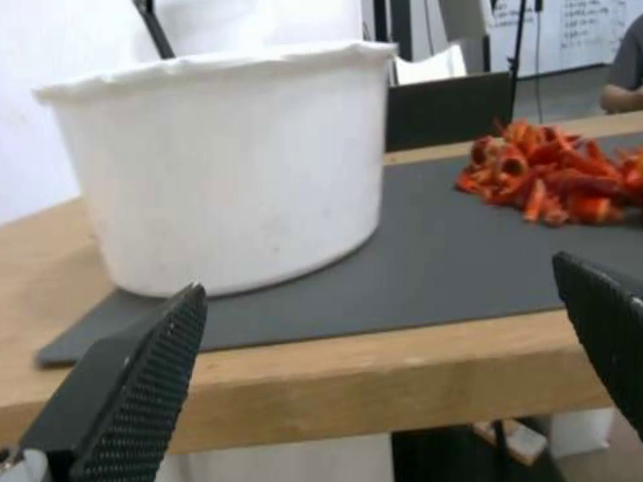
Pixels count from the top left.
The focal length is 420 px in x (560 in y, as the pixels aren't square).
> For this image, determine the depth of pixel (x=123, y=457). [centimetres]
Around 7.8 cm.
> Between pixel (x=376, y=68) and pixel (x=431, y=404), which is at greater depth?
It would be pixel (x=376, y=68).
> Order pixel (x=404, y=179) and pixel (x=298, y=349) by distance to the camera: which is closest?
Pixel (x=298, y=349) sits closer.
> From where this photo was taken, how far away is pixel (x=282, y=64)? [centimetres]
About 18.6 cm.
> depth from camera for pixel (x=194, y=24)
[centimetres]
It's about 77.1 cm away.
